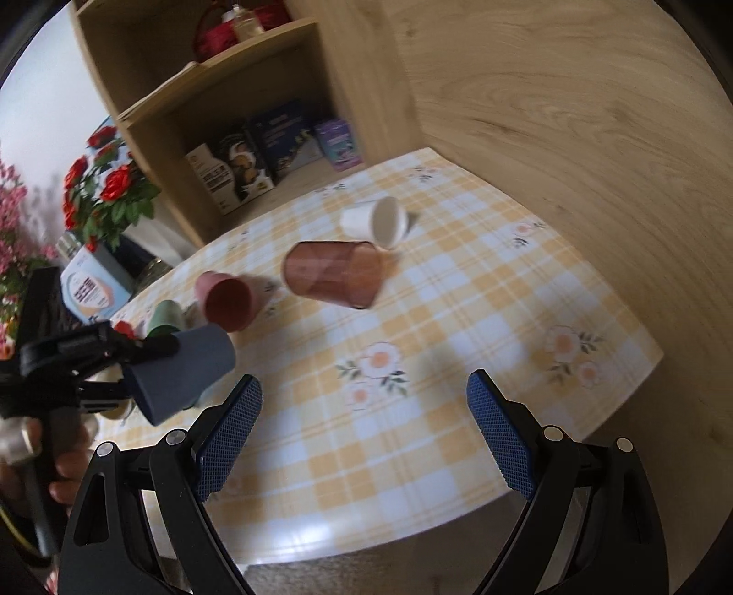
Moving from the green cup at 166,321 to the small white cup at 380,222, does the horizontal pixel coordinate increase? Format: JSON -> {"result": "yes"}
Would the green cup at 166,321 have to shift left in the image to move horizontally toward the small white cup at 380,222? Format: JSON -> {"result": "no"}
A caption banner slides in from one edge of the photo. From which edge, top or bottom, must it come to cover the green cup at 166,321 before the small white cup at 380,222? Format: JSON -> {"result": "bottom"}
